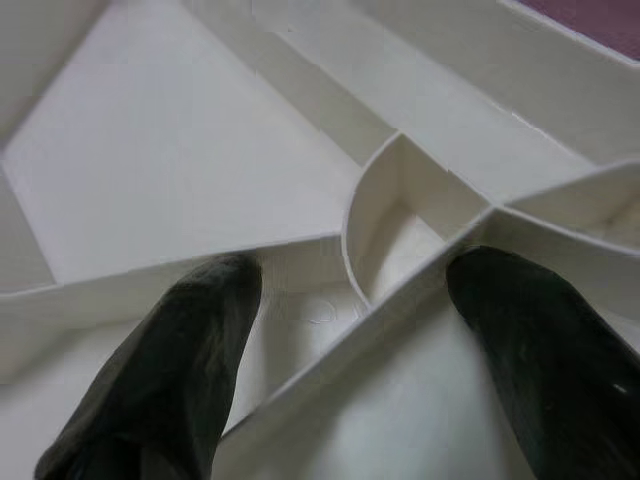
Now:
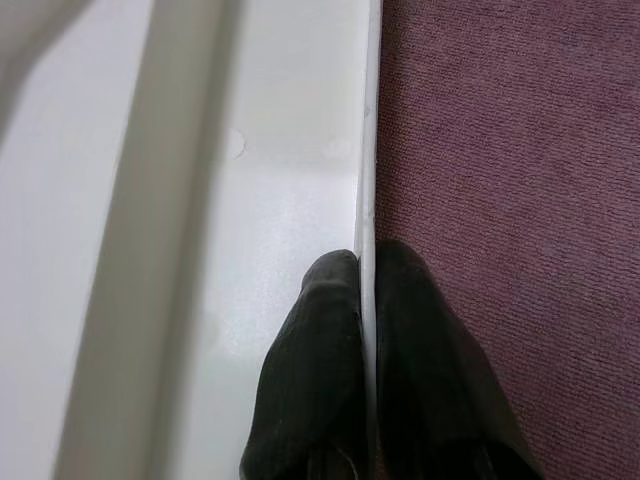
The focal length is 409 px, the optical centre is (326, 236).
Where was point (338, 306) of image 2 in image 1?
on the gripper
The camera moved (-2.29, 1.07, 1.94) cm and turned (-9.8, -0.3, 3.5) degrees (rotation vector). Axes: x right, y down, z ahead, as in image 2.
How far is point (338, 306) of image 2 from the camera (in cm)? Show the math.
Match in image 1: it moves with the camera, so can't triangulate
Depth by eye ≈ 7.0 cm
